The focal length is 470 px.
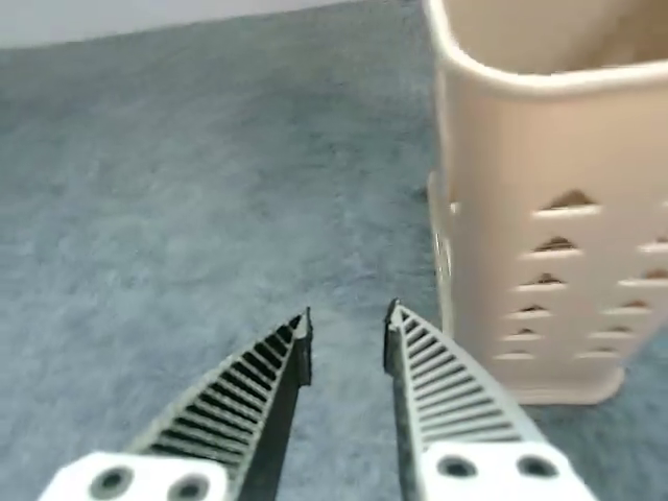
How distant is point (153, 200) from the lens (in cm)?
31.8

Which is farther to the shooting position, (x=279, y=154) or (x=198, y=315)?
(x=279, y=154)

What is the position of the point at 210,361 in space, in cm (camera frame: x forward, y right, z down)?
(23.7, -6.2, 5.6)

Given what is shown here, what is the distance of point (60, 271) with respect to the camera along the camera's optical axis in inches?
11.59

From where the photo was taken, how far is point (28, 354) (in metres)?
0.262

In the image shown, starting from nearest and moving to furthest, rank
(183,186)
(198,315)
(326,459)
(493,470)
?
(493,470)
(326,459)
(198,315)
(183,186)

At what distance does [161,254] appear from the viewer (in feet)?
0.945

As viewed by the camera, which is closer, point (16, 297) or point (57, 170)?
point (16, 297)

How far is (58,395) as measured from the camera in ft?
0.796

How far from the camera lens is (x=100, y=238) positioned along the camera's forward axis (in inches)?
12.03

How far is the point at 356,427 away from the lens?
20.4cm

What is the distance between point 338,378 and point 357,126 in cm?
17.9

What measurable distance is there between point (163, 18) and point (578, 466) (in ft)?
1.606

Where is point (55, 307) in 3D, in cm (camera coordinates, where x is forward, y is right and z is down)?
(27.8, -16.3, 3.3)

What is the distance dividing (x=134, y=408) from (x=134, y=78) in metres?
0.311

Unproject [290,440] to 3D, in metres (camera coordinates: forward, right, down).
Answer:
(0.206, -0.018, 0.083)

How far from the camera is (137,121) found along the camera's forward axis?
0.380 m

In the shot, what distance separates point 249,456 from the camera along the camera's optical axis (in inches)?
3.28

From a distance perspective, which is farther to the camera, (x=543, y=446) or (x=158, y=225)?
(x=158, y=225)

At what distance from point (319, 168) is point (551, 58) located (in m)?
0.145

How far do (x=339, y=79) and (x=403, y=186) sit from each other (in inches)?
4.94

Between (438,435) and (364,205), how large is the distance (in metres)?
0.205

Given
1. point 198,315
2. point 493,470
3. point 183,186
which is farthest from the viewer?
point 183,186
